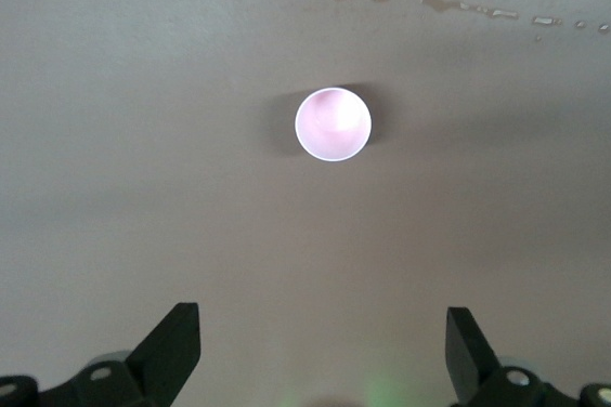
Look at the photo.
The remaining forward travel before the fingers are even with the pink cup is 13.7 inches.
